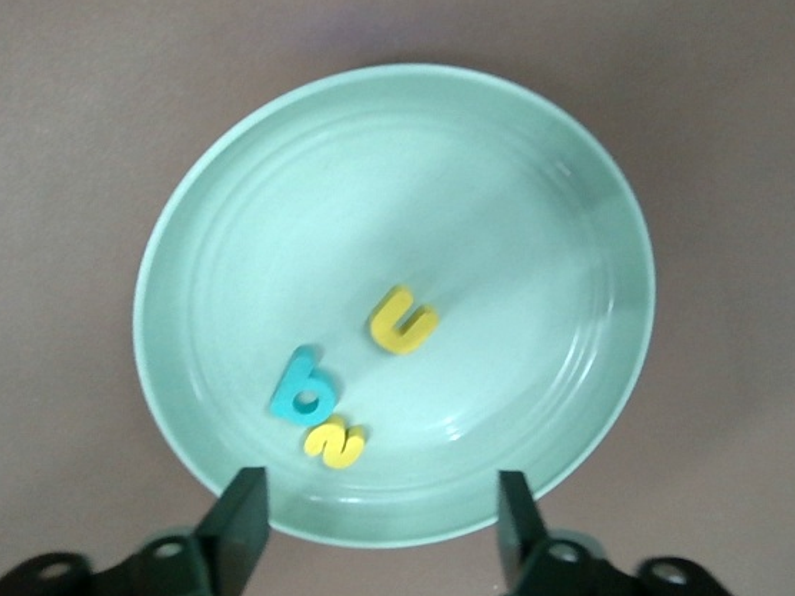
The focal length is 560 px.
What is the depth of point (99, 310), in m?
0.213
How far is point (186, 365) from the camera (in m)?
0.210
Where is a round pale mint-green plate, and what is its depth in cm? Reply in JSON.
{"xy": [439, 180], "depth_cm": 21.3}
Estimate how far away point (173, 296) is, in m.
0.199
